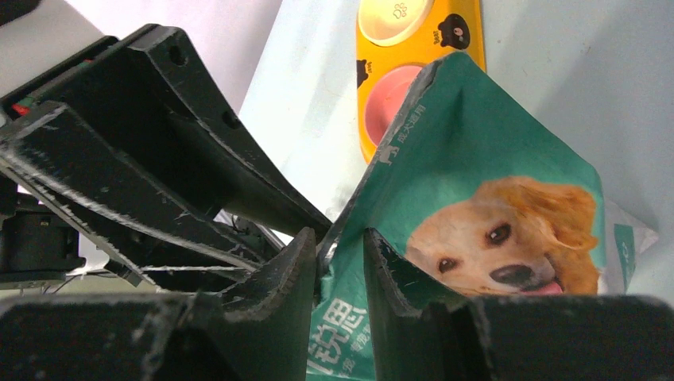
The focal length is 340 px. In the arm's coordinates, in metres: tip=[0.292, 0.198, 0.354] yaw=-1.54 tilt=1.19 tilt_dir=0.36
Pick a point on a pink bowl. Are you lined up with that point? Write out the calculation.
Pink bowl: pixel (387, 94)
Going straight down, the gripper lands at: (338, 232)
Error right in the picture ≈ -0.163 m (measured parallel to the ground, though from here the point appears right of the landing spot)
Error up in the picture ≈ 0.233 m
Picture right, in the arm's axes = (cos(yaw), sin(yaw)) = (cos(-1.54), sin(-1.54)) = (0.031, -1.000)
Picture up, in the arm's axes = (-sin(yaw), cos(yaw)) = (1.000, 0.031)
Move = error right * picture right + error up * picture up = -0.163 * (0.031, -1.000) + 0.233 * (1.000, 0.031) = (0.228, 0.170) m
Goal = tip + move = (0.292, 0.198) + (0.228, 0.170) = (0.520, 0.368) m
Distance to move = sqrt(0.228^2 + 0.170^2) = 0.284 m
Lined up (within 0.02 m)? 0.284 >= 0.02, so no
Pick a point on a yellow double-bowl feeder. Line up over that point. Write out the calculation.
Yellow double-bowl feeder: pixel (410, 31)
Going straight down, the gripper lands at: (338, 232)
Error right in the picture ≈ -0.106 m (measured parallel to the ground, though from here the point appears right of the landing spot)
Error up in the picture ≈ 0.304 m
Picture right, in the arm's axes = (cos(yaw), sin(yaw)) = (cos(-1.54), sin(-1.54)) = (0.031, -1.000)
Picture up, in the arm's axes = (-sin(yaw), cos(yaw)) = (1.000, 0.031)
Move = error right * picture right + error up * picture up = -0.106 * (0.031, -1.000) + 0.304 * (1.000, 0.031) = (0.301, 0.115) m
Goal = tip + move = (0.292, 0.198) + (0.301, 0.115) = (0.593, 0.313) m
Distance to move = sqrt(0.301^2 + 0.115^2) = 0.322 m
Lined up before moving (within 0.02 m)? 0.322 >= 0.02, so no
